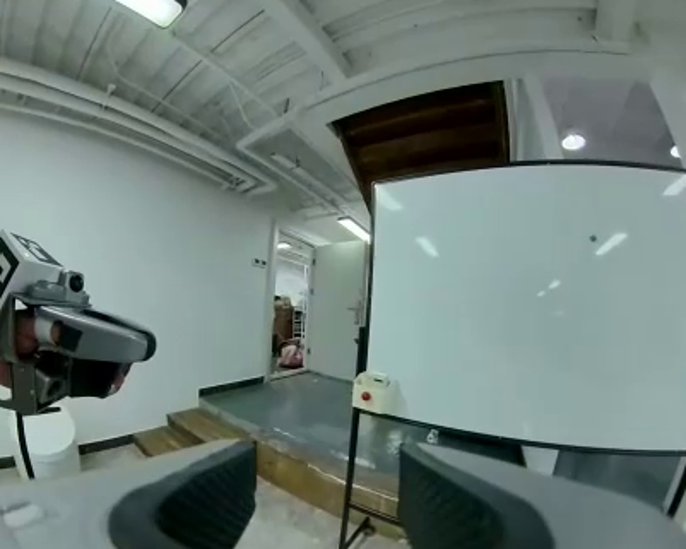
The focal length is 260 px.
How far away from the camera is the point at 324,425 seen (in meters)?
1.882

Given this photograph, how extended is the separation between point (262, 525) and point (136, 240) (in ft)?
7.441

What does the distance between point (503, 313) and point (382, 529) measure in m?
1.286

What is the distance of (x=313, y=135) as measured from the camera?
6.839ft

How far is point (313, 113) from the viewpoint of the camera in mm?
1820

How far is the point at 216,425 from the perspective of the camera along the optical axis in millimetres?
1771

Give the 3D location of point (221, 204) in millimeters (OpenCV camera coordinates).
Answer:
(-1279, -777, 2589)

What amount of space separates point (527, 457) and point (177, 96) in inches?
139.95

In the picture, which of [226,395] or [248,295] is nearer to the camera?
[226,395]

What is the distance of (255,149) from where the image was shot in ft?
7.302

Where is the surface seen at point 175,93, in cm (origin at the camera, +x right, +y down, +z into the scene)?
(-130.8, -152.0, 167.7)

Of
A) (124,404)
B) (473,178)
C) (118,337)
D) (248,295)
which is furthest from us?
(248,295)

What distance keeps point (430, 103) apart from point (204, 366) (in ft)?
9.938

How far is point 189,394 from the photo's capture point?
2.037 meters

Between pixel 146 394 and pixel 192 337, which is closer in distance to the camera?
pixel 146 394

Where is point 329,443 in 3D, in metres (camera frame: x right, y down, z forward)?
(-0.085, 1.177, 1.561)

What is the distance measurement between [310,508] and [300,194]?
3293mm

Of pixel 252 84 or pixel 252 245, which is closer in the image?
pixel 252 84

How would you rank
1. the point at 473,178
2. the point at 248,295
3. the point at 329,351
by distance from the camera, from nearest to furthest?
the point at 473,178 < the point at 248,295 < the point at 329,351

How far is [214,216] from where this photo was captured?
250.0 cm

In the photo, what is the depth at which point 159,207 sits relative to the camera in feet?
6.526

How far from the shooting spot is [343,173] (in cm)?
268.1

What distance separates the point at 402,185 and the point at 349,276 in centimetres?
273.7
